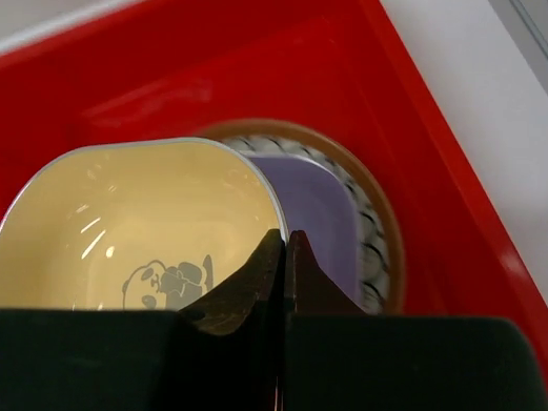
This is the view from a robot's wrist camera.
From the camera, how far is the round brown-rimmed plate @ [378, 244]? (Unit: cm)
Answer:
26.2 cm
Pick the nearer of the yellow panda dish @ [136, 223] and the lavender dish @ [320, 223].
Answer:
the yellow panda dish
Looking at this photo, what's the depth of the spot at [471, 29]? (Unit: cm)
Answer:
32.8 cm
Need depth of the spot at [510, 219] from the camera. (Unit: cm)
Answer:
28.6 cm
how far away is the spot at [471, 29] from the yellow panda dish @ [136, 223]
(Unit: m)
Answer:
0.309 m
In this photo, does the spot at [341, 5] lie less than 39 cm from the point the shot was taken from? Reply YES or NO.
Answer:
YES
